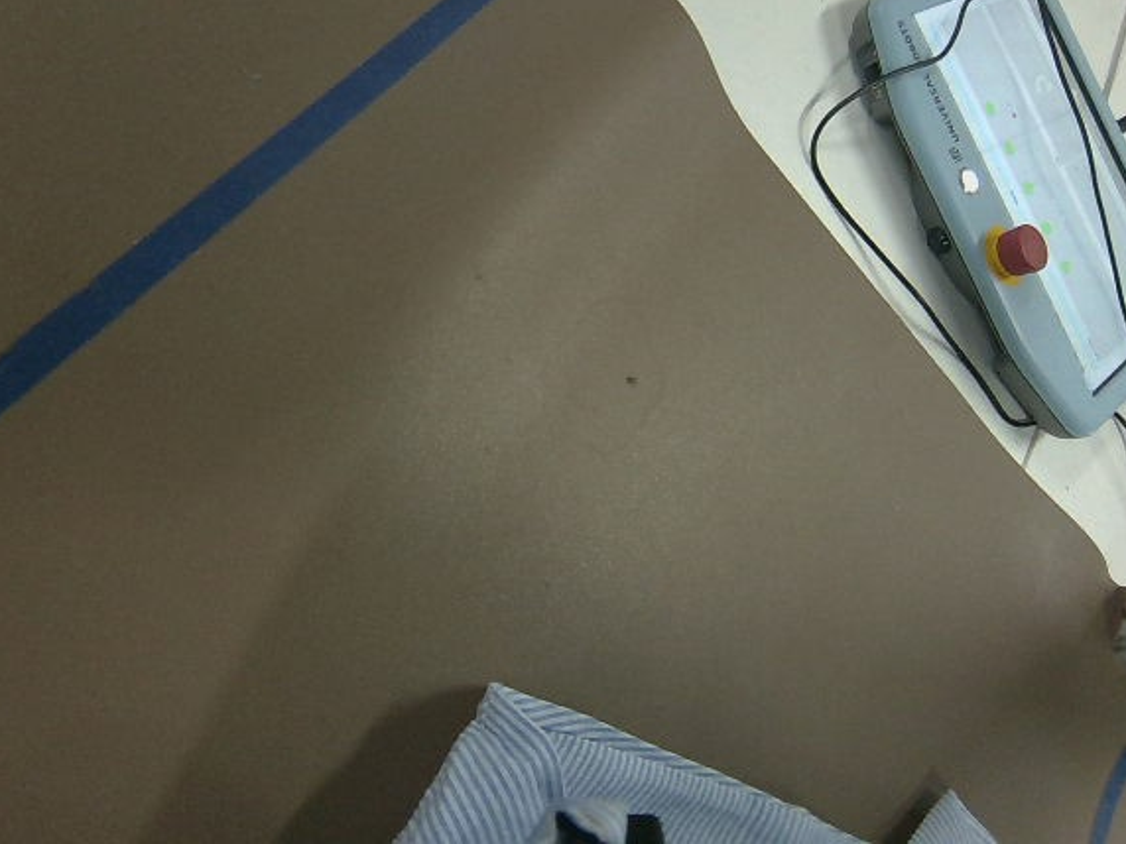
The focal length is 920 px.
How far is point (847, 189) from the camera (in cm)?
53.8
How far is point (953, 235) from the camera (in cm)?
54.3
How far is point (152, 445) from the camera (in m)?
0.214
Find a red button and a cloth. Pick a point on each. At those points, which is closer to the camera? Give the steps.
Red button: at (1020, 248), depth ~ 52.7 cm
Cloth: at (530, 754), depth ~ 23.0 cm
Comparison: 23.0 < 52.7
Closer to the camera: cloth
